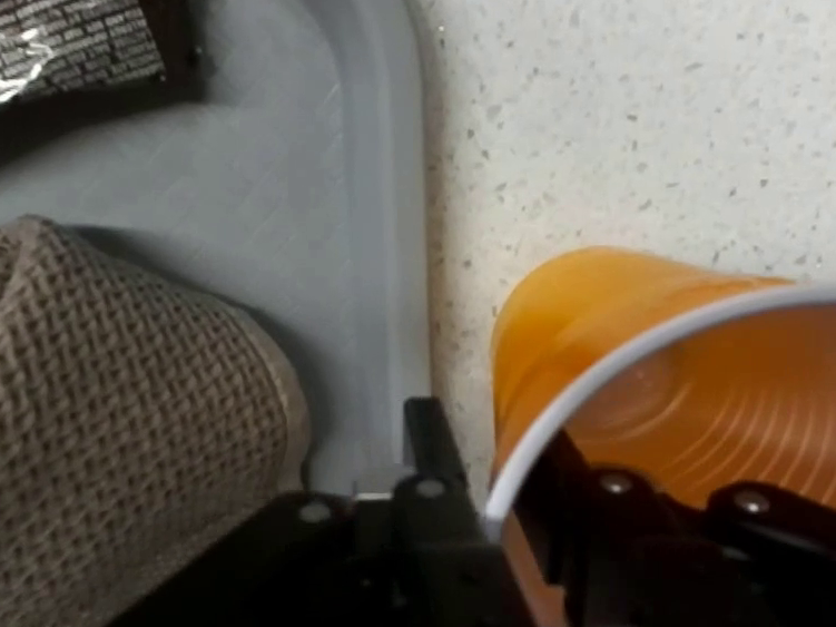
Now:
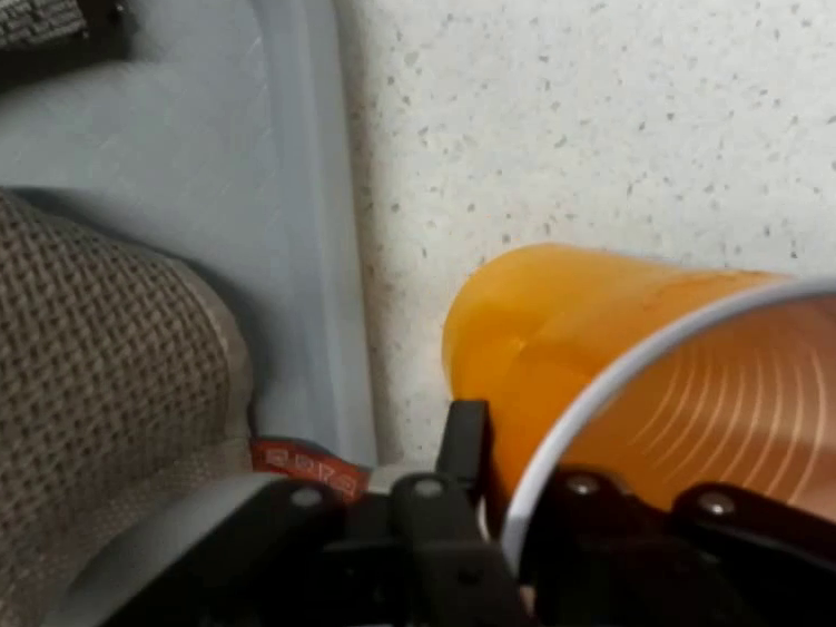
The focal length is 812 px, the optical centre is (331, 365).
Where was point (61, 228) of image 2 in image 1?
[126, 274]
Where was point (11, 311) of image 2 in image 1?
[72, 361]
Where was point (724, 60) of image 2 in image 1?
[828, 126]
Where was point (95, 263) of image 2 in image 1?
[158, 312]
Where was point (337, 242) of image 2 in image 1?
[409, 299]
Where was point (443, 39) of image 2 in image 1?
[530, 93]
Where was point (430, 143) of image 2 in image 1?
[509, 199]
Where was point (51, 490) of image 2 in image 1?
[100, 548]
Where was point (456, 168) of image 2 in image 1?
[536, 226]
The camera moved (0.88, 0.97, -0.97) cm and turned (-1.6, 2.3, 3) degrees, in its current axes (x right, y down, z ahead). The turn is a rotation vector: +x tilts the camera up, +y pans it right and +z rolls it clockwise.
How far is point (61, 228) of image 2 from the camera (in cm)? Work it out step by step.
Same point in image 1: (126, 274)
Lens distortion: small
Without the rotation = (126, 274) rotated by (1.6, -2.3, -3) degrees = (85, 262)
Parallax in y = 262 - 228 = 34 px
Pixels from centre = 262 - 365 = -103 px
Depth = (focal length × move down - pixels from centre × move ahead) / parallax = (812 × 0.97 - (-103) × (-0.97)) / 34 = (787.64 - 99.91) / 34 = 687.73 / 34 = 20.2 cm
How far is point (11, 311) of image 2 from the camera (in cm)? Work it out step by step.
Same point in image 1: (72, 361)
Lens distortion: small
Without the rotation = (72, 361) rotated by (1.6, -2.3, -3) degrees = (35, 353)
Parallax in y = 353 - 311 = 42 px
Pixels from centre = 353 - 365 = -12 px
Depth = (focal length × move down - pixels from centre × move ahead) / parallax = (812 × 0.97 - (-12) × (-0.97)) / 42 = (787.64 - 11.64) / 42 = 776 / 42 = 18.5 cm
